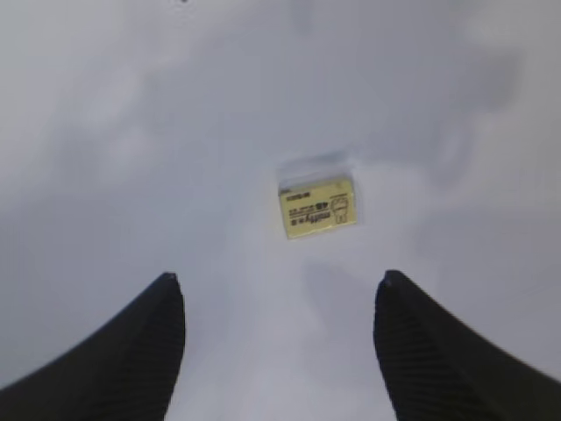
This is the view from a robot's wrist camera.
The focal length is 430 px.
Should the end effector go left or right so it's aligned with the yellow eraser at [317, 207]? right
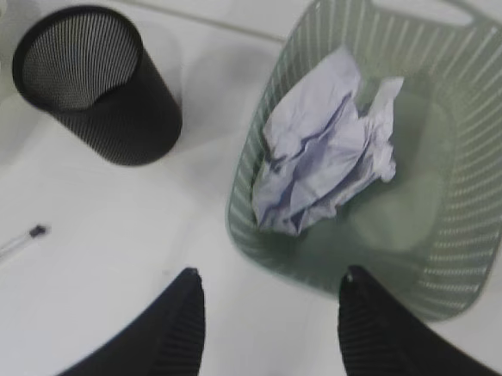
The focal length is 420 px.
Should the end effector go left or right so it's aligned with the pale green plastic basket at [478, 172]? right
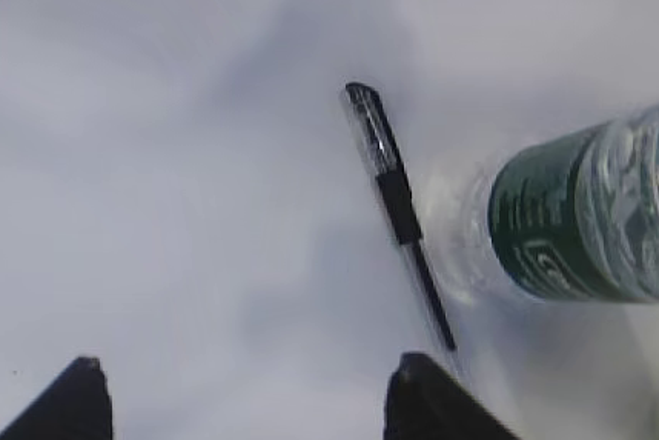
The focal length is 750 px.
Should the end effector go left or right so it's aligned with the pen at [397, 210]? right
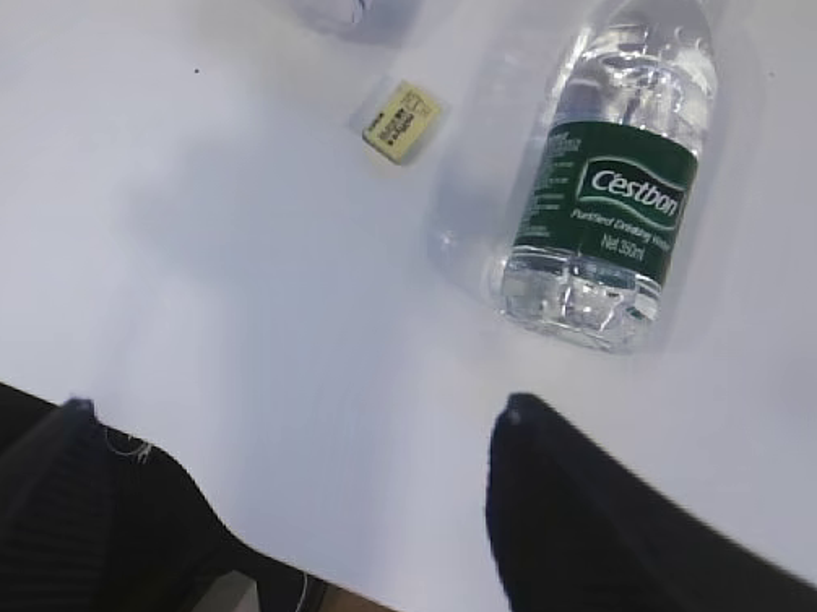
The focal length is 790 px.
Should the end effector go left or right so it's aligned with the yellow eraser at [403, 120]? right
